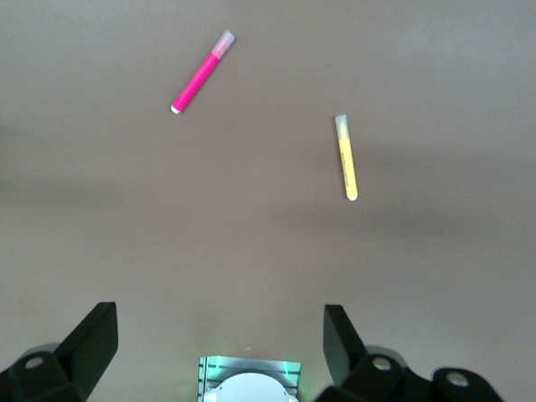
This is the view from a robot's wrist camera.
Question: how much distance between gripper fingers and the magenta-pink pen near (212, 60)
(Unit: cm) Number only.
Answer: 39.5

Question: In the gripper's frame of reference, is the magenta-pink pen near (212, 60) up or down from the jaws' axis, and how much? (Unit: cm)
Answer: up: 19.2

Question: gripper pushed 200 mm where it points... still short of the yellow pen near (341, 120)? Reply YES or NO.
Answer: YES

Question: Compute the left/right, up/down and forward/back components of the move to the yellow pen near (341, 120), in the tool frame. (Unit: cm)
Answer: right: 15.0, then up: 11.2, then forward: 36.0

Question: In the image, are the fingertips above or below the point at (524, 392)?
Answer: above

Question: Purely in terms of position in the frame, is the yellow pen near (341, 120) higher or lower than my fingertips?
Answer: higher

